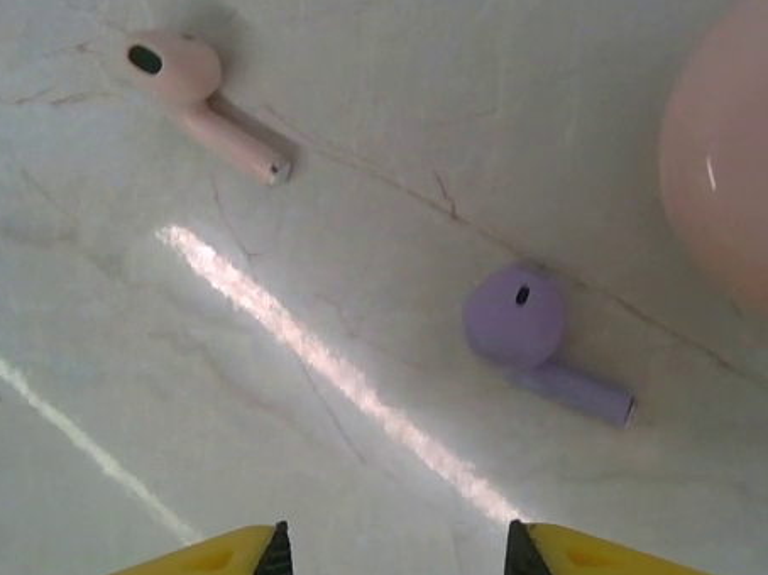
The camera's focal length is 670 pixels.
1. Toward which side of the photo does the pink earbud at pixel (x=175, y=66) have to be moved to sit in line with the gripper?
right
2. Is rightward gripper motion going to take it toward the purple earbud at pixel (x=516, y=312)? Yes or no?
yes
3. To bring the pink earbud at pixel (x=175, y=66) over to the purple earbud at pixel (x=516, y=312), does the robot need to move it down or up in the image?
down
